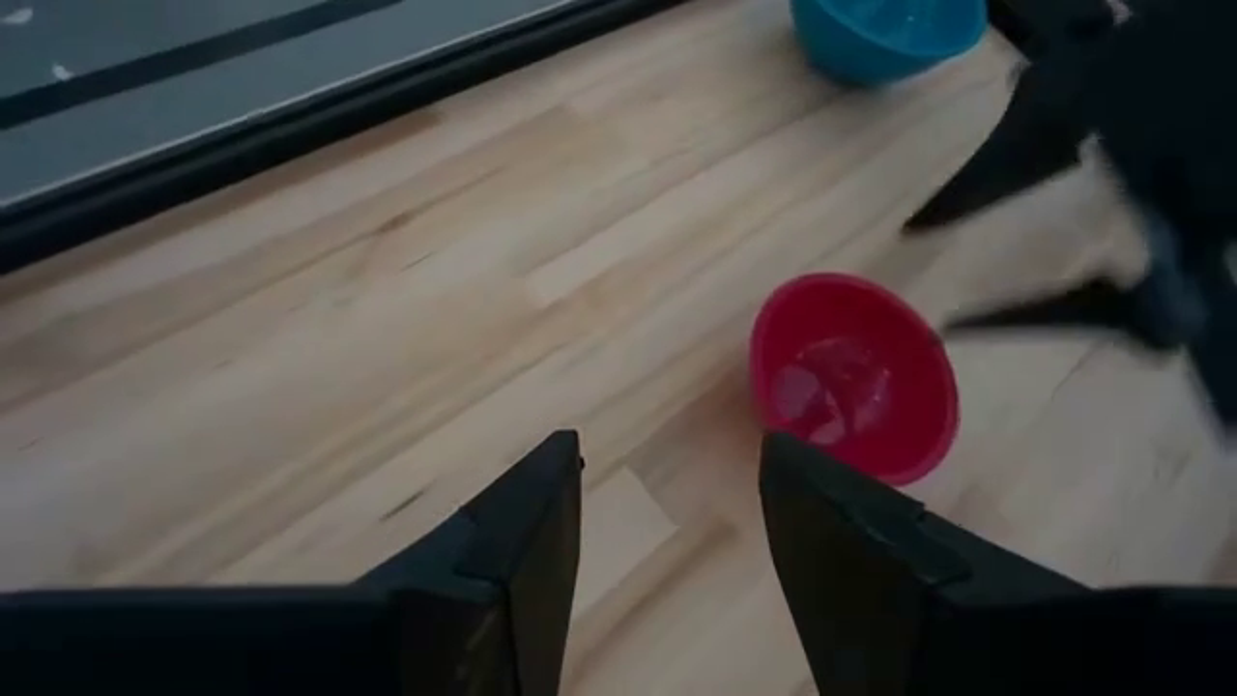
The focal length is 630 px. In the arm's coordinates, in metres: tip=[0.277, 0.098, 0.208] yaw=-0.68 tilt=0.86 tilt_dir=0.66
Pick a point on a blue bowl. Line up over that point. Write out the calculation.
Blue bowl: pixel (874, 41)
Where the gripper would land: (528, 598)
Offset right in the picture ≈ 0.202 m
Offset up in the picture ≈ 0.358 m
Picture right, in the arm's axes = (cos(yaw), sin(yaw)) = (cos(-0.68), sin(-0.68)) = (0.778, -0.629)
Picture up, in the arm's axes = (-sin(yaw), cos(yaw)) = (0.629, 0.778)
Move = offset right * picture right + offset up * picture up = 0.202 * (0.778, -0.629) + 0.358 * (0.629, 0.778) = (0.382, 0.151) m
Goal = tip + move = (0.277, 0.098) + (0.382, 0.151) = (0.659, 0.249) m
Distance to move = sqrt(0.382^2 + 0.151^2) = 0.411 m
Already lined up (within 0.02 m)? 0.411 >= 0.02, so no
